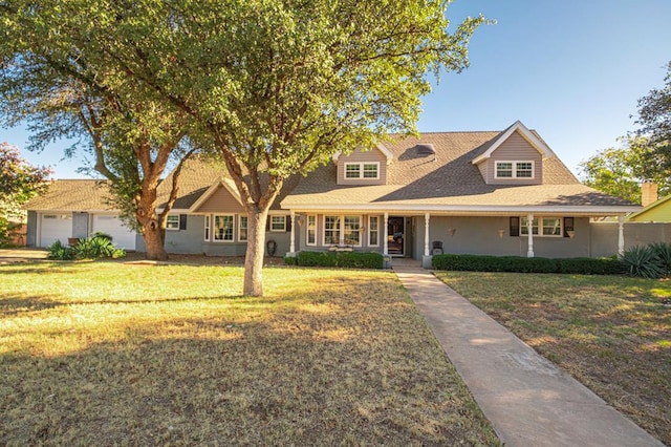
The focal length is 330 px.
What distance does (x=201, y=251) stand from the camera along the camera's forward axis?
1956 centimetres

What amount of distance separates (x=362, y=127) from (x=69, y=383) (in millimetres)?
6828

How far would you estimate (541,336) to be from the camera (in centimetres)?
552

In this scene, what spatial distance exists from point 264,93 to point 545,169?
15.9 metres

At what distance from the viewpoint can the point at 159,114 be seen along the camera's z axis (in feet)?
33.2

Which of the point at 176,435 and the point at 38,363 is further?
the point at 38,363

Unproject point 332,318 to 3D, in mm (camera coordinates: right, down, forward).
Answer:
(-50, 1792, 6293)

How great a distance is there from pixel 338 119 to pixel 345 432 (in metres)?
6.32

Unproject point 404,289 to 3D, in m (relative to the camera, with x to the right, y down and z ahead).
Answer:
(1.95, 1.86, 9.45)

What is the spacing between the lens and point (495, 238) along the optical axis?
16047 mm

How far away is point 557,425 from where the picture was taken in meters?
2.98

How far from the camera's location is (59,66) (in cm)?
727

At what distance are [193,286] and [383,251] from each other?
30.1 ft

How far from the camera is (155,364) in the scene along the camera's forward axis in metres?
4.09

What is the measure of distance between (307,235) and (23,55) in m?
11.8

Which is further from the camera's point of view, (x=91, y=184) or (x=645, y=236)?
(x=91, y=184)

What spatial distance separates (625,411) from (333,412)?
286 cm

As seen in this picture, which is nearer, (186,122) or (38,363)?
(38,363)

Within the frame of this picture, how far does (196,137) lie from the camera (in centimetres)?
799

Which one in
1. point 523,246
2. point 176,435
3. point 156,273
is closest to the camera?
point 176,435

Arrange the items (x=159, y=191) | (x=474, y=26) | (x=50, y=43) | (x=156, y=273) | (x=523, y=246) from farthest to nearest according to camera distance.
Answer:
(x=159, y=191)
(x=523, y=246)
(x=156, y=273)
(x=474, y=26)
(x=50, y=43)

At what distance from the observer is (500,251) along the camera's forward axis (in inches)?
628

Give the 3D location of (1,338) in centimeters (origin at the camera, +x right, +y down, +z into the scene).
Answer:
(-496, 171, 495)
